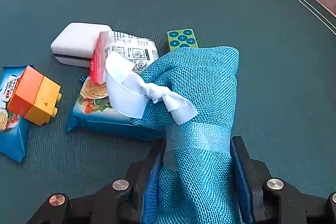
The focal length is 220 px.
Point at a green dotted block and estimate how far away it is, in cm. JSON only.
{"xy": [182, 40], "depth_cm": 22.5}
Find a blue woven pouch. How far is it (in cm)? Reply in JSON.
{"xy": [201, 120], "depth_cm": 9.8}
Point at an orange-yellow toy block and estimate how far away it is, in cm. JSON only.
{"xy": [36, 95], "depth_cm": 14.3}
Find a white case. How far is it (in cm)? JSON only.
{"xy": [77, 43], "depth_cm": 19.5}
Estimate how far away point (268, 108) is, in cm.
19.3
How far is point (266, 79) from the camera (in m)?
0.21
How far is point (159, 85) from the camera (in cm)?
10.3
